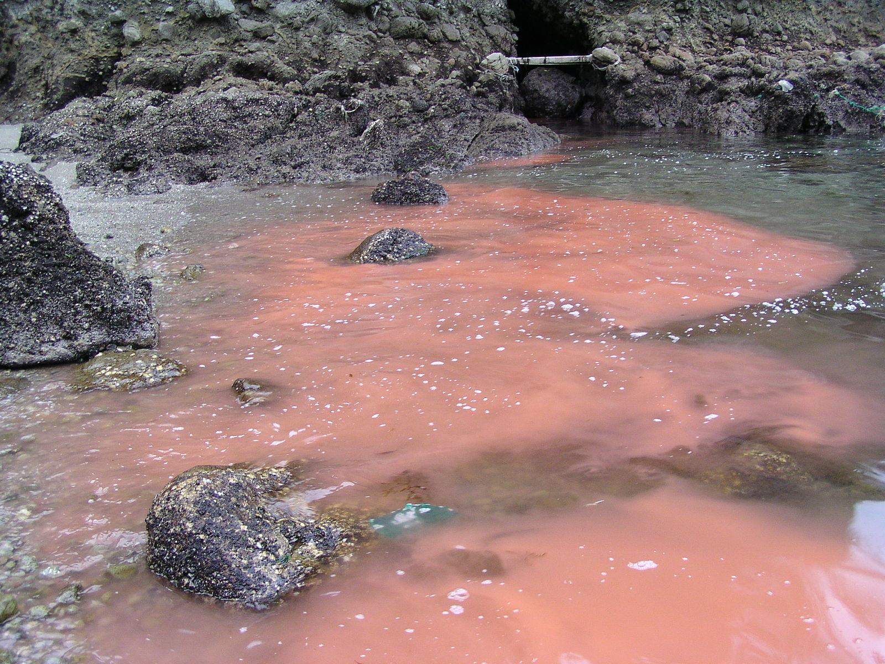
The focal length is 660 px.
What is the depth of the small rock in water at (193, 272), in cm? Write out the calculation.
Opposite edges: (182, 279), (200, 264)
True span ≈ 20.0 cm
Span in the image = sqrt((200 - 182)^2 + (279 - 264)^2) = 23 px
Distance = focal length * true span / span in the image = 660 * 20.0 / 23 = 573.9 cm
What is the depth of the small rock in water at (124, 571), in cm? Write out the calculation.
Opposite edges: (107, 571), (138, 569)
True span ≈ 11.2 cm
Span in the image = sqrt((138 - 107)^2 + (571 - 569)^2) = 31 px
Distance = focal length * true span / span in the image = 660 * 11.2 / 31 = 238.5 cm
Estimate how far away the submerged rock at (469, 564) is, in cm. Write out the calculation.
Opposite edges: (444, 562), (503, 564)
True span ≈ 20.6 cm
Span in the image = sqrt((503 - 444)^2 + (564 - 562)^2) = 59 px
Distance = focal length * true span / span in the image = 660 * 20.6 / 59 = 230.4 cm
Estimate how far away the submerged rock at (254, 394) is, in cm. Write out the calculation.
Opposite edges: (231, 388), (272, 388)
True span ≈ 21.6 cm
Span in the image = 272 - 231 = 41 px
Distance = focal length * true span / span in the image = 660 * 21.6 / 41 = 347.7 cm
